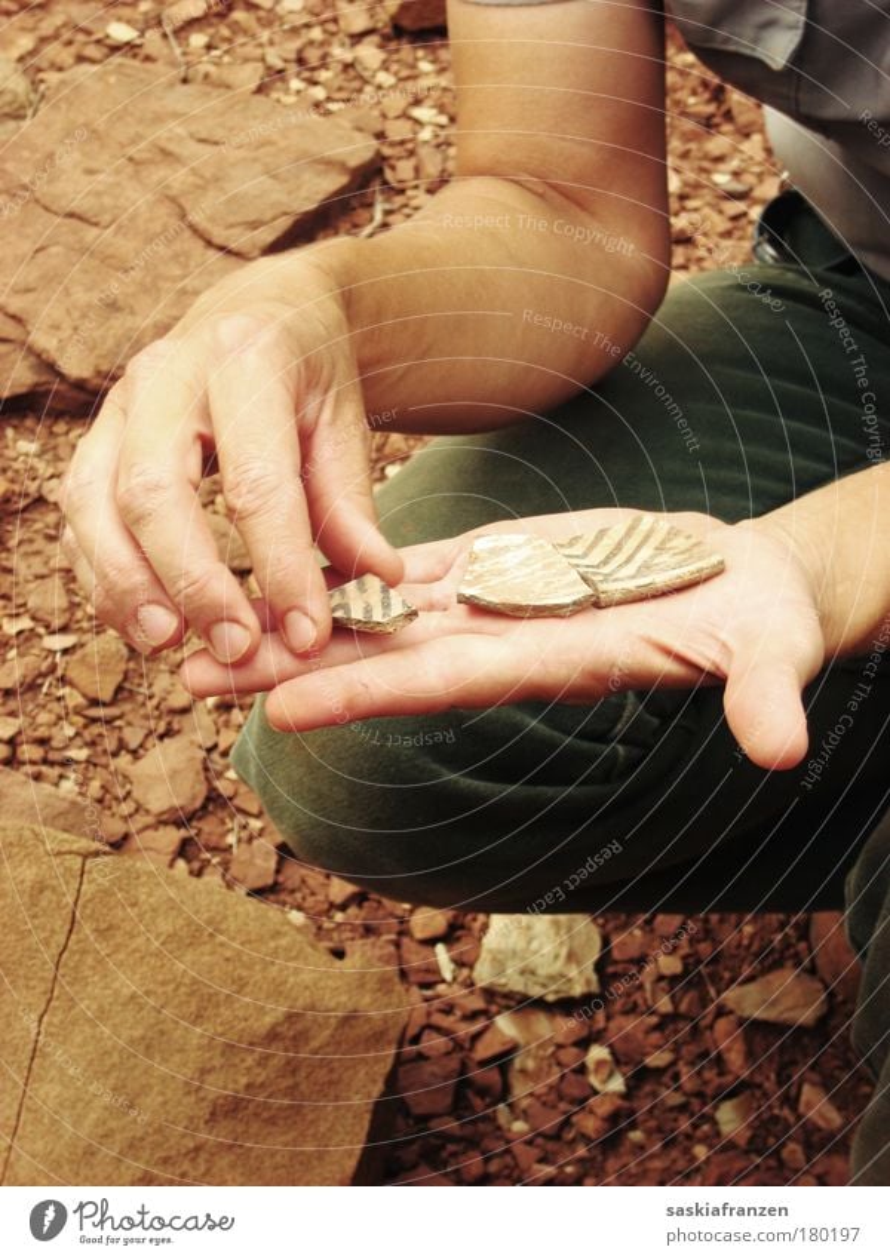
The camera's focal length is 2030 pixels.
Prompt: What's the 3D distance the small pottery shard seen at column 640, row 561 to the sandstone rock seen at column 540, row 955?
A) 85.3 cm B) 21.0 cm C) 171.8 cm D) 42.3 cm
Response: B) 21.0 cm

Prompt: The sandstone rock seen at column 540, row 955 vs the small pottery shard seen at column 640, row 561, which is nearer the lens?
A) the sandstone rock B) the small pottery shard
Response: B) the small pottery shard

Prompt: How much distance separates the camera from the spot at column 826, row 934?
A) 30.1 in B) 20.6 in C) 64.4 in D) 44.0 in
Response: A) 30.1 in

